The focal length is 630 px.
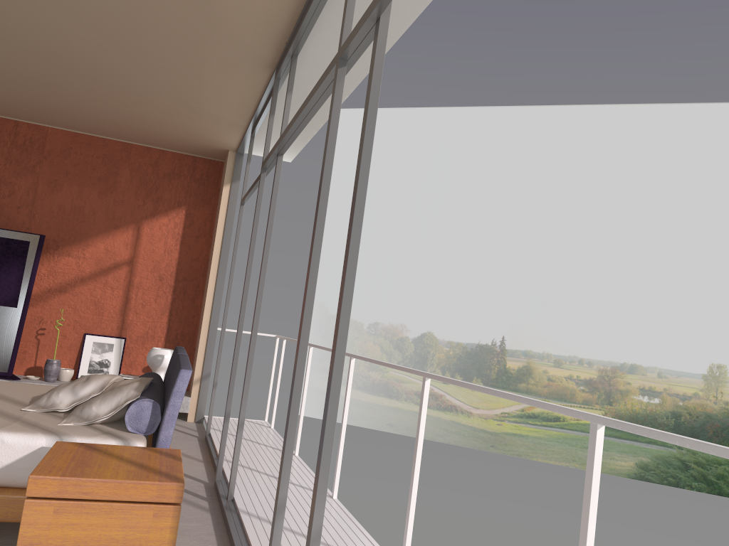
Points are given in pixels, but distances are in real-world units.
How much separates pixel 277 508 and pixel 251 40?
3220mm

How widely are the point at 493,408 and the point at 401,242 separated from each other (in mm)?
7122

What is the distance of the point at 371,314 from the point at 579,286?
305 inches

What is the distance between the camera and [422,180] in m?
24.6

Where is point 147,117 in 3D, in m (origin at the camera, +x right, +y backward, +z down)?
(-2.25, -6.54, -1.61)

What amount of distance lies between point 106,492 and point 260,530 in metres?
1.35

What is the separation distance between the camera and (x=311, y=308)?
257 centimetres

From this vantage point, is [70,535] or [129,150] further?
[129,150]

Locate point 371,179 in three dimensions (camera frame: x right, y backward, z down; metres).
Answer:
(0.27, -25.41, -3.77)

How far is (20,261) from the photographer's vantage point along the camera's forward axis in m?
6.82

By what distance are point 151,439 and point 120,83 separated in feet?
10.4

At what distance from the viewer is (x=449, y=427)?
22.9 m

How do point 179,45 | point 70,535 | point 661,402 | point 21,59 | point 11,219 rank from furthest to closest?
point 661,402
point 11,219
point 21,59
point 179,45
point 70,535

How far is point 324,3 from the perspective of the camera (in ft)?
11.9

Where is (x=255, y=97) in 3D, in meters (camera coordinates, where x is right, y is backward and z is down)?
(-0.95, -5.52, -1.54)

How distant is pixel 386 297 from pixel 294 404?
2199 cm

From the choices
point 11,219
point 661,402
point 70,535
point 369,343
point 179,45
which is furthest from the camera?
point 369,343

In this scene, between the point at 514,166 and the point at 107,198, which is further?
the point at 514,166

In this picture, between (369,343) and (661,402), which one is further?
(369,343)

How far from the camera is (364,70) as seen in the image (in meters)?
4.66

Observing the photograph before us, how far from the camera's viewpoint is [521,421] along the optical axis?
2199 cm

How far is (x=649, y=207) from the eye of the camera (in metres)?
21.4

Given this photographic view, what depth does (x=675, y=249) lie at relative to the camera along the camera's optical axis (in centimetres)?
2095
